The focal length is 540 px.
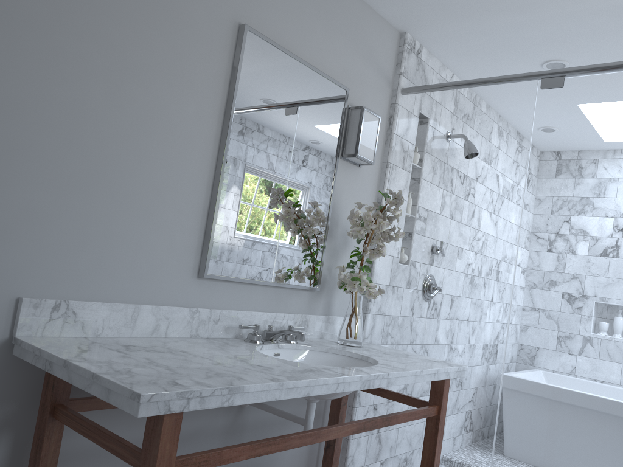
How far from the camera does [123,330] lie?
1752mm

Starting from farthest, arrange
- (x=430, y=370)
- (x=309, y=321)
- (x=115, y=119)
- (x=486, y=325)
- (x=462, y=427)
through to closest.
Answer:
(x=486, y=325), (x=462, y=427), (x=309, y=321), (x=430, y=370), (x=115, y=119)

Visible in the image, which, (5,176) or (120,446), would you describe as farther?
(5,176)

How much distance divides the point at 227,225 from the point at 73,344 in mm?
728

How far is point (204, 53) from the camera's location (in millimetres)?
1952

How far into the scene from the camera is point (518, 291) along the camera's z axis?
251 inches

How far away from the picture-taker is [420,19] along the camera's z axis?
277 cm

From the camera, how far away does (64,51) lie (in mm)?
1568

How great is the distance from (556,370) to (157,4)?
5.57m

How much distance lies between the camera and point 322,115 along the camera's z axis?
8.02ft

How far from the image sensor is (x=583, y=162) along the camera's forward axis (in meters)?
6.89

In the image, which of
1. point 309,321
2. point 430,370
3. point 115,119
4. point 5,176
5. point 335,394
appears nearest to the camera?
point 5,176

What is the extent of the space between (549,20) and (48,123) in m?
2.29

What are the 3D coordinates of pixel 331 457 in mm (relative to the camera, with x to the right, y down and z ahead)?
(97, 1065, 2563)

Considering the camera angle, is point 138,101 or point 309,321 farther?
point 309,321

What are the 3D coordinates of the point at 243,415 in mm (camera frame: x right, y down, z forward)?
(-282, 749, 2219)

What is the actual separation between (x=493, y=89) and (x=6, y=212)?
6.53 m

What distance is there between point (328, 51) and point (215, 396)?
1.76 meters

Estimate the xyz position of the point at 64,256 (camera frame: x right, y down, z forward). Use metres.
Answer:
(-0.74, 0.07, 1.61)

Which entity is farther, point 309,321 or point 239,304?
point 309,321

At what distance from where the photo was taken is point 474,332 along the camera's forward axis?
5742 mm

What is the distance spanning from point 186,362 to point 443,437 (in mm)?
4413

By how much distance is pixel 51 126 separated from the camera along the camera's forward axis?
1.55 meters
